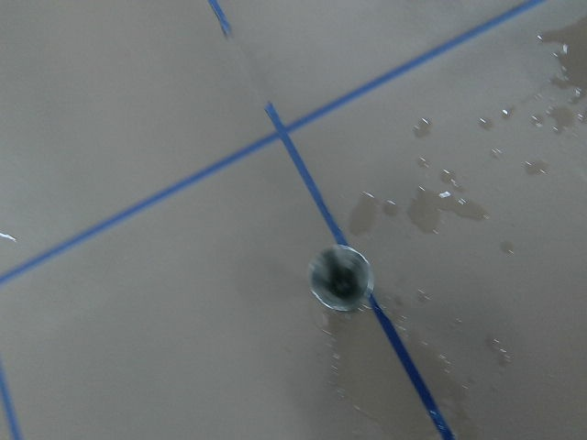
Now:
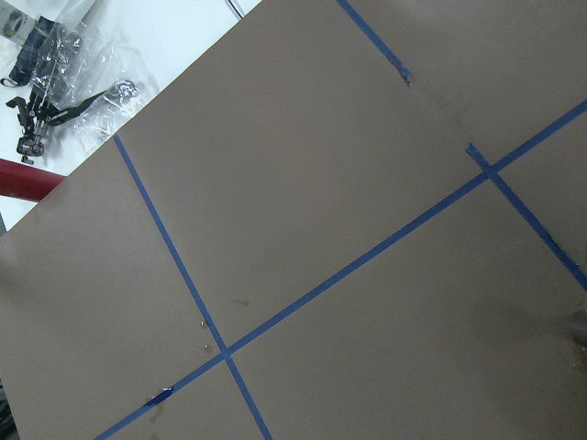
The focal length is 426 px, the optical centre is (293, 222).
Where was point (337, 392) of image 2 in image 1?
[87, 342]
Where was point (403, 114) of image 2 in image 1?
[214, 64]
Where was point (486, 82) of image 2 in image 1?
[295, 48]
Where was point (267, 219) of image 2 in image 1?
[55, 150]
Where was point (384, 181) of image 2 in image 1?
[183, 127]
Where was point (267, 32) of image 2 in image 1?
out of view
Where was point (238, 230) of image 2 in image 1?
[20, 158]
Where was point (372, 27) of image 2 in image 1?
out of view
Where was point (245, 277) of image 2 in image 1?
[16, 209]
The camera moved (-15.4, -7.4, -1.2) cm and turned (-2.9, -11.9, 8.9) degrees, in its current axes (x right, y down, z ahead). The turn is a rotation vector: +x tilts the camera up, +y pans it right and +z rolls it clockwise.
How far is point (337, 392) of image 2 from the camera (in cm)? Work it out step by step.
Same point in image 1: (87, 342)
Lens distortion: small
Corrected for the turn = (87, 342) rotated by (2.9, 11.9, -8.9) degrees = (206, 333)
Parallax in x = 206 - 337 = -131 px
Pixels from centre = 206 - 293 = -87 px
Depth = (focal length × move right - pixels from centre × move ahead) / parallax = (426 × (-15.4) - (-87) × (-1.2)) / (-131) = (-6560.4 - 104.4) / (-131) = -6664.8 / (-131) = 50.9 cm
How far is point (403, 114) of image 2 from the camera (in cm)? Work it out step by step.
Same point in image 1: (214, 64)
Lens distortion: small
Corrected for the turn = (214, 64) rotated by (2.9, 11.9, -8.9) degrees = (277, 50)
Parallax in x = 277 - 403 = -126 px
Pixels from centre = 277 - 293 = -16 px
Depth = (focal length × move right - pixels from centre × move ahead) / parallax = (426 × (-15.4) - (-16) × (-1.2)) / (-126) = (-6560.4 - 19.2) / (-126) = -6579.6 / (-126) = 52.2 cm
